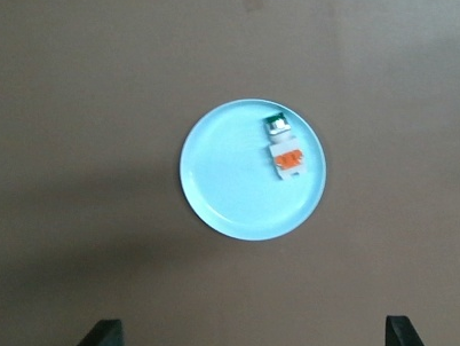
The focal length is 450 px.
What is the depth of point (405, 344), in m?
0.127
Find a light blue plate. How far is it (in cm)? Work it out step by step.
Location: (234, 188)
Opposite edges: (180, 170), (325, 170)
Span in the image = 325 - 180 = 145 px
True span ~ 18.6 cm
Distance from the camera = focal length * true span / span in the image = 450 * 18.6 / 145 = 57.7 cm
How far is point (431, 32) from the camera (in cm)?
55.2
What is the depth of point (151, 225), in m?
0.593
